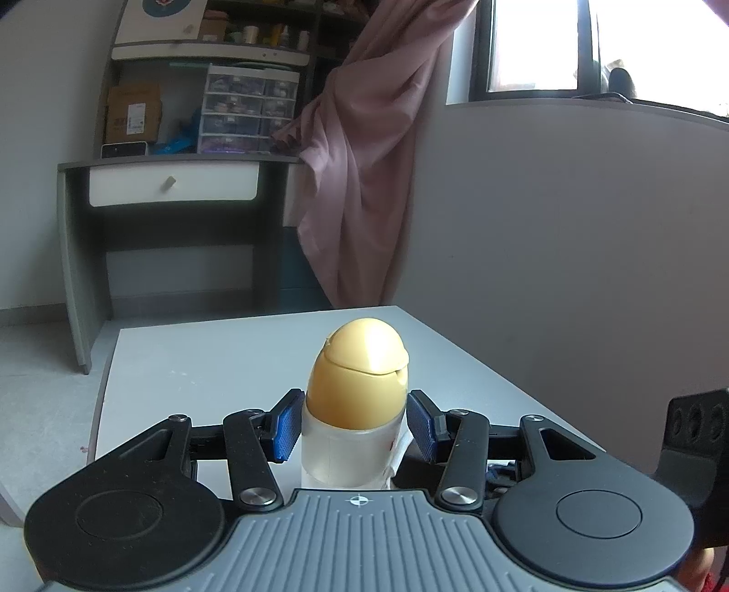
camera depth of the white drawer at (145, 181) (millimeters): 890
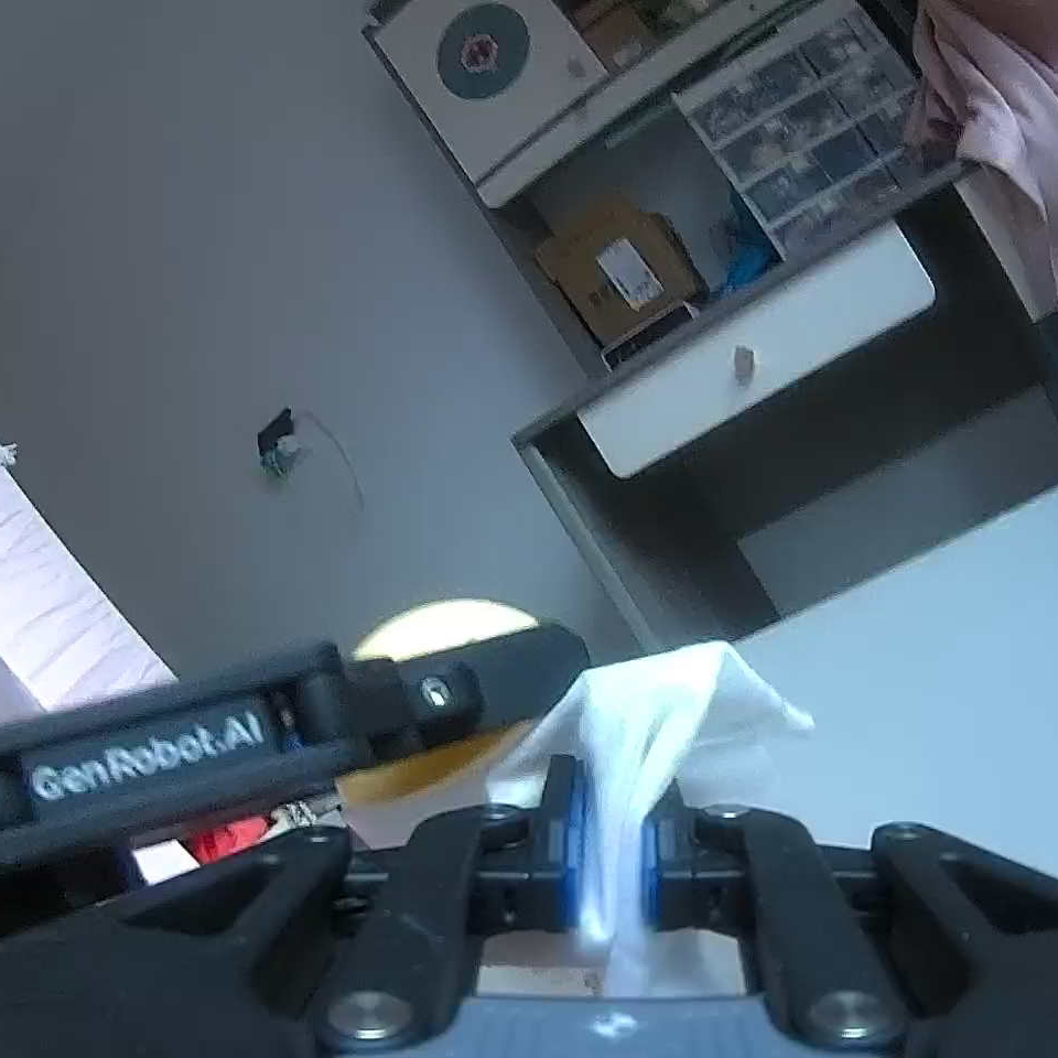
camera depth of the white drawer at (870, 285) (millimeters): 1089
